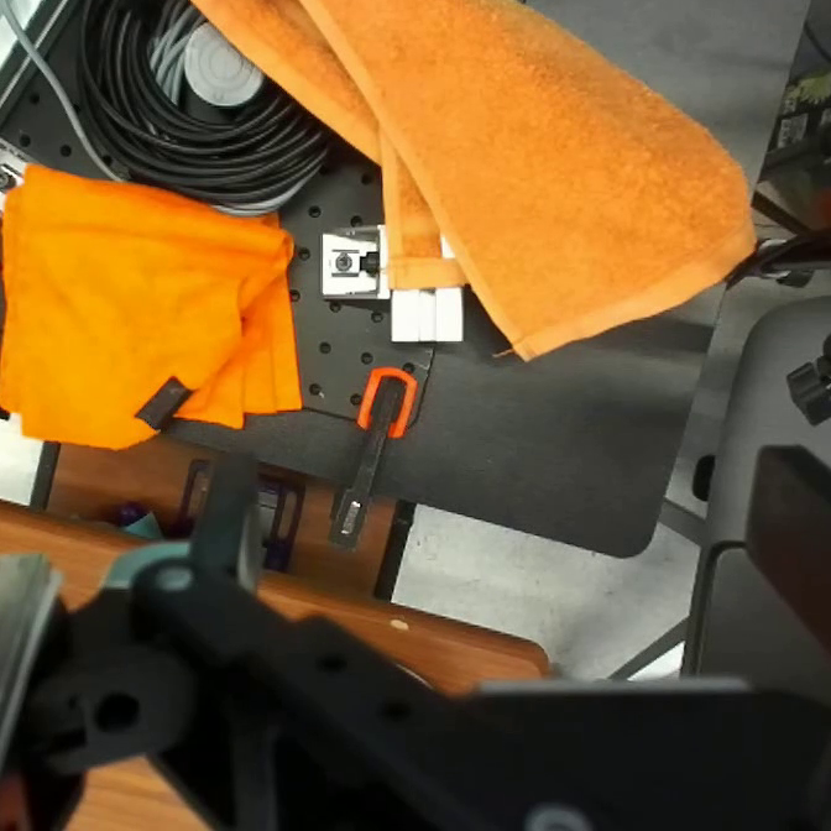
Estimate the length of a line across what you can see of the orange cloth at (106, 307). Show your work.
True size ≈ 16.5 cm
Opposite edges: (7, 305), (290, 312)
Size in pixels = √((290 − 7)² + (312 − 305)²) = 283 px
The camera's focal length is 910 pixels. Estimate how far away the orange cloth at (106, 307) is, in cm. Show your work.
Depth = focal length × true size ÷ size in pixels = 910 × 16.5 ÷ 283 = 53.1 cm
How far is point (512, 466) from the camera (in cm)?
54.6
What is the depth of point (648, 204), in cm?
43.6
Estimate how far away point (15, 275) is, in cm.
52.6
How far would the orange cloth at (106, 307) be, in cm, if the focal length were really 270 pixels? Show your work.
Depth = focal length × true size ÷ size in pixels = 270 × 16.5 ÷ 283 = 15.7 cm
